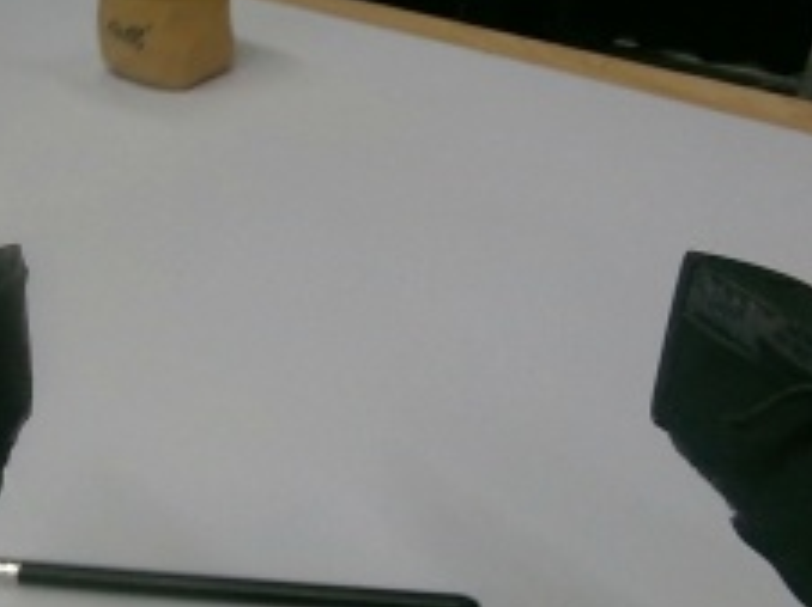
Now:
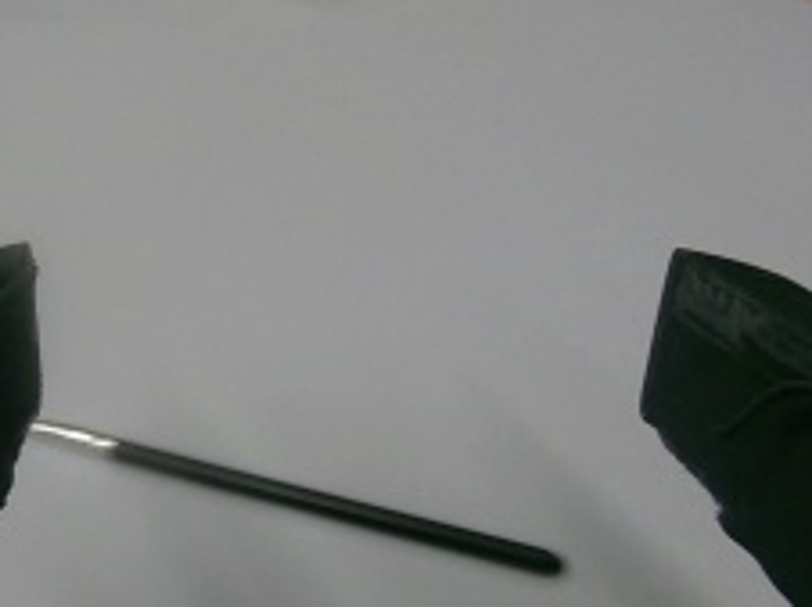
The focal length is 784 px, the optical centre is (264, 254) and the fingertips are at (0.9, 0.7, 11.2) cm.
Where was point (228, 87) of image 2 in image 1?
[93, 202]
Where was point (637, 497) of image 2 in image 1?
[563, 539]
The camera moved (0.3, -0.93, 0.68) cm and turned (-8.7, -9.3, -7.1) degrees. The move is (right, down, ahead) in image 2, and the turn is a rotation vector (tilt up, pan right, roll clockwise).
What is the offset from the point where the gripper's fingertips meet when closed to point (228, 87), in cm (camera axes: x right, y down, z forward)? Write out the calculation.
In image 1: (93, 202)
Lens distortion: small
Corrected for the turn = (93, 202) rotated by (8.7, 9.3, 7.1) degrees = (235, 70)
Disparity in y = 70 − 87 = -17 px
Pixels from centre = 70 − 254 = -184 px
Depth = (focal length × move down − pixels from centre × move ahead) ÷ disparity = (784 × (-0.93) − (-184) × 0.68) ÷ (-17) = (-729.12 − (-125.12)) ÷ (-17) = -604 ÷ (-17) = 35.5 cm
Right of the camera = (x − centre x) × depth ÷ focal length = (228 − 264) × 35.5 ÷ 784 = -1.6 cm
Down from the camera = (y − centre y) × depth ÷ focal length = (87 − 254) × 35.5 ÷ 784 = -7.6 cm
Offset = (right, down, depth) − fingertips = (-1.6, -7.6, 35.5) − (0.9, 0.7, 11.2) = (-2.5, -8.3, 24.3) cm
Would closing now pinch that exact spot? no
